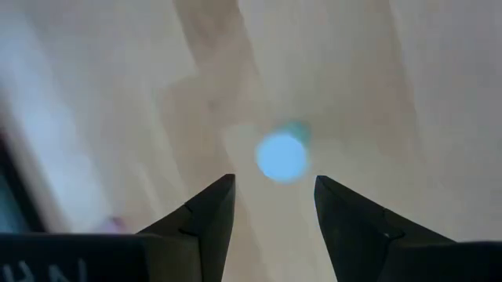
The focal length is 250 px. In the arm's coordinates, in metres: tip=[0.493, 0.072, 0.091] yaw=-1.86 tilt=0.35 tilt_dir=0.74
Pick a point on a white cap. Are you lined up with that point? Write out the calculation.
White cap: at (283, 157)
Where the gripper would land: (287, 171)
Error right in the image ≈ -0.002 m
Error up in the image ≈ 0.008 m
Image right, in the arm's axes = (cos(yaw), sin(yaw)) = (cos(-1.86), sin(-1.86)) = (-0.285, -0.958)
Image up, in the arm's axes = (-sin(yaw), cos(yaw)) = (0.958, -0.285)
Move = error right × image right + error up × image up = -0.002 × (-0.285, -0.958) + 0.008 × (0.958, -0.285) = (0.008, 0.000) m
New position = tip + move = (0.493, 0.072) + (0.008, 0.000) = (0.501, 0.072) m
Distance to move = √(0.008² + 0.000²) = 0.008 m
Lined up (within 0.02 m)? 0.008 < 0.02, so yes
